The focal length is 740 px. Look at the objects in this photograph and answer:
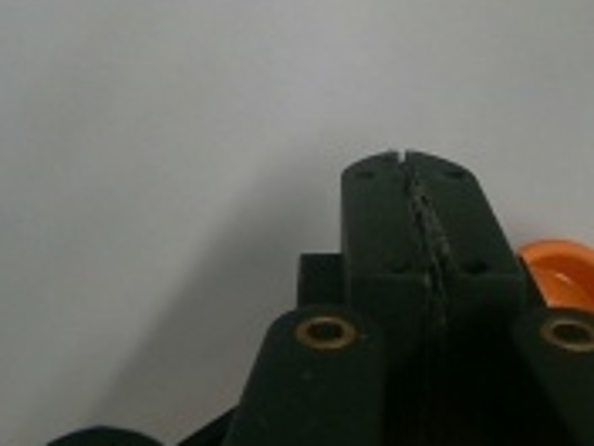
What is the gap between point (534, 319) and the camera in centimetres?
7.3

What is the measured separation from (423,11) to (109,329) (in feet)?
0.269

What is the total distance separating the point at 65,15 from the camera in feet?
0.418

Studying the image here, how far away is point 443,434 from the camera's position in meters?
0.080

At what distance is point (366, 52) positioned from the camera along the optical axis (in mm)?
134

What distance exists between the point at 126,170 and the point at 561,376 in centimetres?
7.8

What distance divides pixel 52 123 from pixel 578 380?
0.091 metres

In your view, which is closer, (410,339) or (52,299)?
(410,339)

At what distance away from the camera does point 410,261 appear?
0.079 meters

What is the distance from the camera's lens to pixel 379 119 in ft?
0.427

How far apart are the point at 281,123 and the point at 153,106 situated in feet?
0.072

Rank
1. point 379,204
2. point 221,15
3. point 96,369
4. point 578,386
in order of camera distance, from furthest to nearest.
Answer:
point 221,15
point 96,369
point 379,204
point 578,386

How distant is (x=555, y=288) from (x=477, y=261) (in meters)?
0.049

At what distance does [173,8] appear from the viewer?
13.1 centimetres

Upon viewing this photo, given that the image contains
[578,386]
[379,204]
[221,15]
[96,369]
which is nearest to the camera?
[578,386]

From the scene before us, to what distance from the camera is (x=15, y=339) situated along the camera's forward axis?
109 millimetres

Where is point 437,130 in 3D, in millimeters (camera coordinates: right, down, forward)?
(26, -17, 131)

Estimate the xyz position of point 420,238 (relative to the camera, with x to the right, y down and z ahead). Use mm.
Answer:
(14, 2, 83)

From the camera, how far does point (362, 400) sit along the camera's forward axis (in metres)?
0.063

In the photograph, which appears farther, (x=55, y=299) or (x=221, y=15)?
(x=221, y=15)

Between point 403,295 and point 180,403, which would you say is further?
point 180,403

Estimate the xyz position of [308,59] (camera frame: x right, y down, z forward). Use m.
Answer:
(0.002, -0.030, 0.132)
